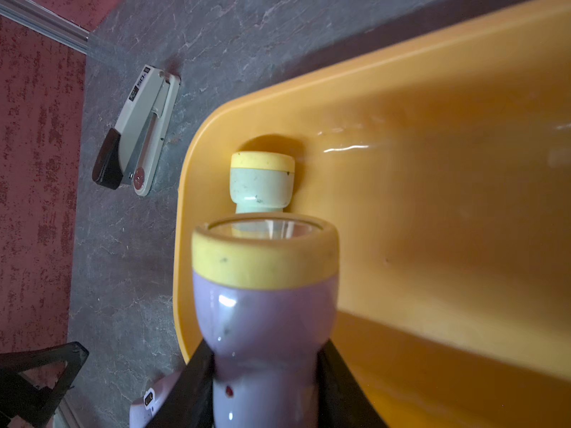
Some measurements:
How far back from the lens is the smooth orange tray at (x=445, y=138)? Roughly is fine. 12 cm
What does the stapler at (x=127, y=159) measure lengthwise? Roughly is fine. 14 cm
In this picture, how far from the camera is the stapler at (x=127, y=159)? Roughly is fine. 29 cm
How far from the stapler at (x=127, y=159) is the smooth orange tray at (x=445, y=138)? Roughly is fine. 31 cm
